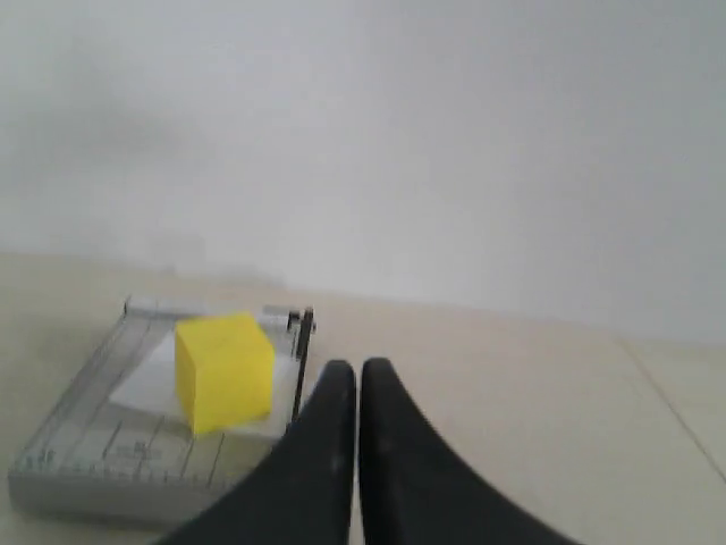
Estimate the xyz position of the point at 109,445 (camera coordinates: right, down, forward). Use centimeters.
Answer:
(-18.3, 14.3, 41.0)

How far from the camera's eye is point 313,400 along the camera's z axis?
97mm

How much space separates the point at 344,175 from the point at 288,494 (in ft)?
1.97

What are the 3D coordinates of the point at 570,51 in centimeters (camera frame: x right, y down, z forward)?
(21.9, -20.6, 59.1)

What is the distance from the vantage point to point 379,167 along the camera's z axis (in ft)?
2.14

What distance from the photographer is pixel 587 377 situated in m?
0.64

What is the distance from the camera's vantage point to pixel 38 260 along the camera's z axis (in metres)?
0.72

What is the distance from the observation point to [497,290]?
714mm

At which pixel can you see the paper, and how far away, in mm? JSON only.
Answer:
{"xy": [149, 385], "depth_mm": 475}

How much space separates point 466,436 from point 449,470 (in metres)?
0.47

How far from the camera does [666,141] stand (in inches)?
24.70

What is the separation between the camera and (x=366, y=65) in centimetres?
60.4

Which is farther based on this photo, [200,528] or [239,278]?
[239,278]

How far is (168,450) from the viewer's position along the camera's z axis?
1.352 ft

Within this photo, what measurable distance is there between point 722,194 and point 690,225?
0.05 m

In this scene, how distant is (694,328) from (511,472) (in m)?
0.39

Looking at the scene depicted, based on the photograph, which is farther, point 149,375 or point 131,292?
point 131,292

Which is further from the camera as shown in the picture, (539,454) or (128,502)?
(539,454)

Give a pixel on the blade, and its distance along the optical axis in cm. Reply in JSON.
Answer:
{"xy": [303, 361], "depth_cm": 52.9}

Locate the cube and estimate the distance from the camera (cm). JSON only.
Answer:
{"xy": [224, 370], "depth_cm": 41.3}
